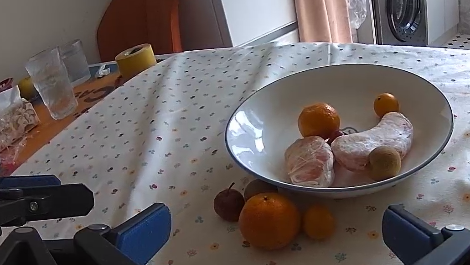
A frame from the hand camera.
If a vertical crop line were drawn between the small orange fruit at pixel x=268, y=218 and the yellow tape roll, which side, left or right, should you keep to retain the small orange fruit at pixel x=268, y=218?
right

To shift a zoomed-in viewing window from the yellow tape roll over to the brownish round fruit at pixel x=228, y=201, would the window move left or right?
right

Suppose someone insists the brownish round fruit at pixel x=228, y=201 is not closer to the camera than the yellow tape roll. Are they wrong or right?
wrong

